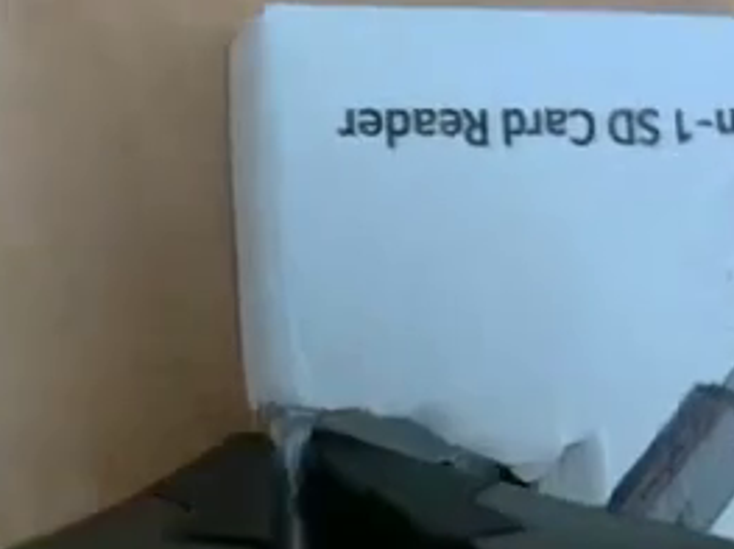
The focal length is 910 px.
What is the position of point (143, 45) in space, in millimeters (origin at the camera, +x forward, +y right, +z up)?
(95, -24, 25)

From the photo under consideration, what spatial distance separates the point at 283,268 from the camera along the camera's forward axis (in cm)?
10.1

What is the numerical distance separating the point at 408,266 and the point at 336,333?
12mm

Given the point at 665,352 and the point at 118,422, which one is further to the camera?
the point at 665,352

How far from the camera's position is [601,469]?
113 mm

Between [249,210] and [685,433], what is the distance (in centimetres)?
6.0

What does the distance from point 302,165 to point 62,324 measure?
0.104 ft

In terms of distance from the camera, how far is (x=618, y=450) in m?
0.12

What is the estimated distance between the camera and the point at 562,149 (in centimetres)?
11.3

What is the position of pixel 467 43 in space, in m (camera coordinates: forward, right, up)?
(0.108, 0.011, 0.026)

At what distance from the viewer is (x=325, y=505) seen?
0.289ft

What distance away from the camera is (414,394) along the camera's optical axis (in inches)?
4.17

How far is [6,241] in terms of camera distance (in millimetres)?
91

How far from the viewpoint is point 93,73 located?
93 millimetres

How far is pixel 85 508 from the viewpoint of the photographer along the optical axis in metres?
0.10

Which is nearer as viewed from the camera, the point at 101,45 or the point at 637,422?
the point at 101,45

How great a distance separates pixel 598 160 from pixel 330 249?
0.04 meters

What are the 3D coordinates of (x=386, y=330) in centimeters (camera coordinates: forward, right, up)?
(10.5, 0.2, -0.6)

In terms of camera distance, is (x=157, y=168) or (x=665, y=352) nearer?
(x=157, y=168)

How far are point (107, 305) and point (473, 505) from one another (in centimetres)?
4.5
